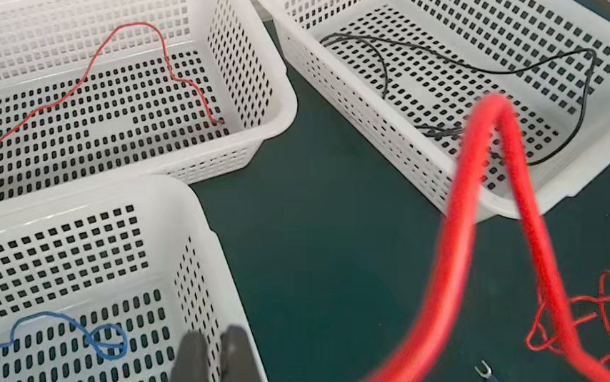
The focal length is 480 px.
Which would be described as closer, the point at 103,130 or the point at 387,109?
the point at 387,109

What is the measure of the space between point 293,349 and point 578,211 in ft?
1.03

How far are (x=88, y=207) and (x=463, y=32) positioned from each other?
19.44 inches

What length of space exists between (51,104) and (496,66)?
534mm

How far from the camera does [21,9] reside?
0.47 m

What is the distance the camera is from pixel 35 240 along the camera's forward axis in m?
0.36

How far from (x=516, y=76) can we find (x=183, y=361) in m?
0.60

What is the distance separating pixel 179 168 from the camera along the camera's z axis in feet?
1.43

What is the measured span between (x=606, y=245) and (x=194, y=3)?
481 mm

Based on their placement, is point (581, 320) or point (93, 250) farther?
point (581, 320)

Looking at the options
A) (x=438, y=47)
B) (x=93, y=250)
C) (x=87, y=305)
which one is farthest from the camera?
(x=438, y=47)

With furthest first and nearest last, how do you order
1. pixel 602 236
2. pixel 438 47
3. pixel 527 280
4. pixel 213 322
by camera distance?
pixel 438 47 → pixel 602 236 → pixel 527 280 → pixel 213 322

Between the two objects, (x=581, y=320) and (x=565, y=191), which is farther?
(x=581, y=320)

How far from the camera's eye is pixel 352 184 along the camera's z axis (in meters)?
0.53

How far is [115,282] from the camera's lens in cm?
42.8

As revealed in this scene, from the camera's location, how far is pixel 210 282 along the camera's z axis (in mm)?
352

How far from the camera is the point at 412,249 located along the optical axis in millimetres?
503

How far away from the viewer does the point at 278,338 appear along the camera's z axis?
446 mm

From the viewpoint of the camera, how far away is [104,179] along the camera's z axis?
14.69 inches

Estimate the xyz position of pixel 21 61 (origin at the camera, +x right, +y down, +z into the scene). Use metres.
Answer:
(-0.338, -0.139, 0.507)

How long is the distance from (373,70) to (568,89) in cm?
20.1

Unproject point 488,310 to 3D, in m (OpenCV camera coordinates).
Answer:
(0.151, 0.089, 0.487)

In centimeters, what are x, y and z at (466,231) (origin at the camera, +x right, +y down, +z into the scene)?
(2.4, 0.5, 8.3)
